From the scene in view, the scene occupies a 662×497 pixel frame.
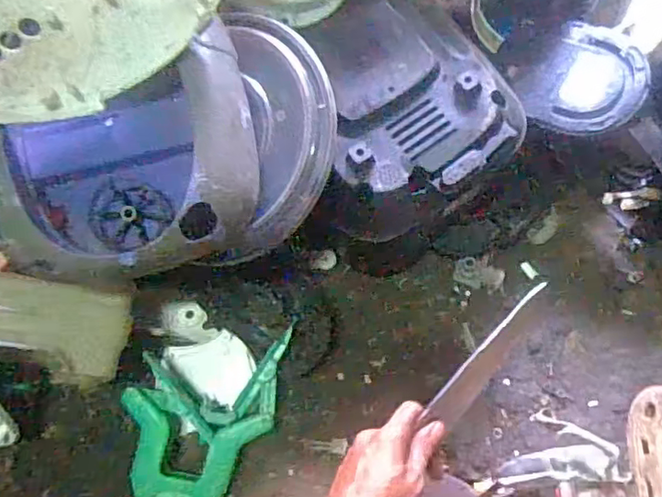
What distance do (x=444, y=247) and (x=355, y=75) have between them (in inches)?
9.79

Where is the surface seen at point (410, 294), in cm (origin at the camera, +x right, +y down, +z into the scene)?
(10.3, 5.7, 74.6)

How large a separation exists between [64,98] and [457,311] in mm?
480

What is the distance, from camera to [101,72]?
0.523 metres

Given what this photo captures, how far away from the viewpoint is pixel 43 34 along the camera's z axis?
50.1cm

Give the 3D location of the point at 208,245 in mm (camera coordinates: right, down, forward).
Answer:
(-104, -3, 536)

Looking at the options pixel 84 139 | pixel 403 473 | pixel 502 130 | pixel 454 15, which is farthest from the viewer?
pixel 454 15

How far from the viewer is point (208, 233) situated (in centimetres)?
52.1

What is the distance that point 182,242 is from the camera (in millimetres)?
517

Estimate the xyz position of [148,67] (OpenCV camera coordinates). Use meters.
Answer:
(-0.154, -0.156, 0.527)

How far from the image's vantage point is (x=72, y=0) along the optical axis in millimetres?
492

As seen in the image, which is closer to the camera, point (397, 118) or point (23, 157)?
point (23, 157)

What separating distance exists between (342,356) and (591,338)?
1.004ft

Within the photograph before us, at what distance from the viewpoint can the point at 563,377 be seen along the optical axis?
685 millimetres

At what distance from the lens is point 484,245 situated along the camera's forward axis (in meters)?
0.735

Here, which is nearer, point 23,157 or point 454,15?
point 23,157

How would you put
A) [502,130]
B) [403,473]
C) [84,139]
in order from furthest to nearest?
[502,130] > [84,139] > [403,473]

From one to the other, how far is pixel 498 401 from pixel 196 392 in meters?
0.347

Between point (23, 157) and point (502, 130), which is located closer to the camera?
point (23, 157)

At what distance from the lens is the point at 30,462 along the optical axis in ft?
2.205

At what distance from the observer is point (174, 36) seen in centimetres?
51.7

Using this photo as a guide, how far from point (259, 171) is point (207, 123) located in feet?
0.199

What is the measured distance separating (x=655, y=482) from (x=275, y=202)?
45.1 cm
